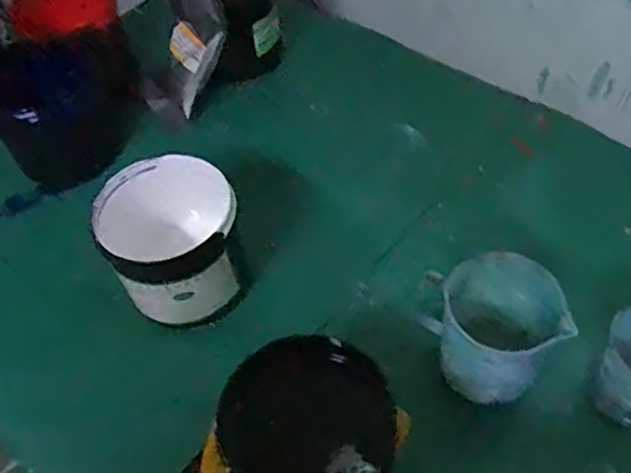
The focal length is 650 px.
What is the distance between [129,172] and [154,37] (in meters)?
0.288

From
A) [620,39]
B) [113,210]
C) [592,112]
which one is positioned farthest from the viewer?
[592,112]

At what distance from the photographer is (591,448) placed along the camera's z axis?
0.550 m

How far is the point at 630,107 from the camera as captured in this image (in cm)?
74.8

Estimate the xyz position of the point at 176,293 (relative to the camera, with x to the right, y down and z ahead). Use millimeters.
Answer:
(-123, 50, 586)

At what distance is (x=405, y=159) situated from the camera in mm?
807

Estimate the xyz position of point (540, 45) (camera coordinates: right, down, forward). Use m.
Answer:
(0.281, -0.239, 0.805)

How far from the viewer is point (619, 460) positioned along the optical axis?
0.540 meters

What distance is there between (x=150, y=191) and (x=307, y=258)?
23.0 cm

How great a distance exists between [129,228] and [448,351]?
1.085ft

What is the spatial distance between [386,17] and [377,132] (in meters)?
0.373

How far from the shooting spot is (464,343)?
0.555 meters

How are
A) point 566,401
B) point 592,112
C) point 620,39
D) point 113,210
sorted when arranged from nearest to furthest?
point 566,401 → point 113,210 → point 620,39 → point 592,112

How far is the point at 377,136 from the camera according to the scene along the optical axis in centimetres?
83.3

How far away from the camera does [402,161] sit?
808mm

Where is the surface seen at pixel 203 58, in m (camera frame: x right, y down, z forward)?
(-0.137, -0.218, 0.809)

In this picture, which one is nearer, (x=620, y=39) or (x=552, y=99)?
(x=620, y=39)

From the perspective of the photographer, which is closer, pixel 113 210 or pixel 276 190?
pixel 113 210

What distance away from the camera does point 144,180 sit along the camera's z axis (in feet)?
2.045

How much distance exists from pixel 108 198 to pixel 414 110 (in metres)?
0.393

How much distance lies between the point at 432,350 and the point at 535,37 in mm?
448

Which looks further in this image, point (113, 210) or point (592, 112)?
point (592, 112)

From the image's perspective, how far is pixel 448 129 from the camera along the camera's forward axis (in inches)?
31.36
